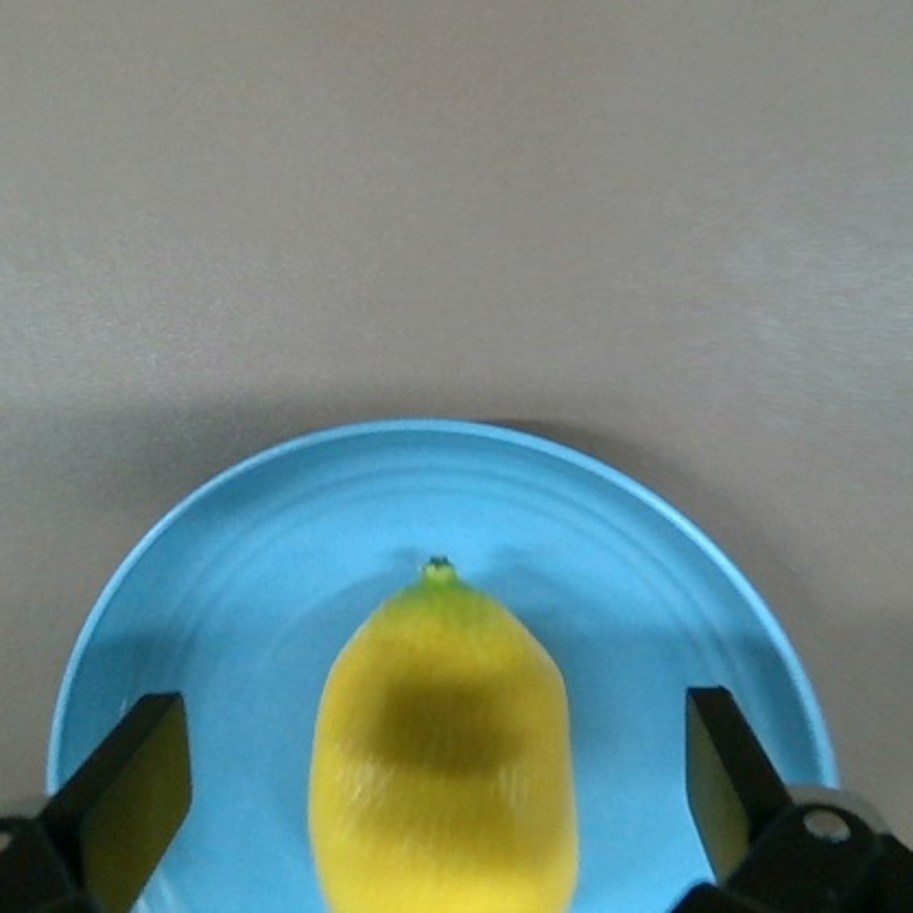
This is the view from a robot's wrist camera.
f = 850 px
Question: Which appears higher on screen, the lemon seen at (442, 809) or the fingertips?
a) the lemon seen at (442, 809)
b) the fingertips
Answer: b)

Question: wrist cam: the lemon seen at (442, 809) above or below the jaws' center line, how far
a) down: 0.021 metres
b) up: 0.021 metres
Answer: a)

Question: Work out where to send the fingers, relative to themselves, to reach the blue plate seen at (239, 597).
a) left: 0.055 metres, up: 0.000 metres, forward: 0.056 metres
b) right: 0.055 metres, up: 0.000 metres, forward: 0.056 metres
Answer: a)

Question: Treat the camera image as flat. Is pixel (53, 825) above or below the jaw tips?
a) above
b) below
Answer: b)

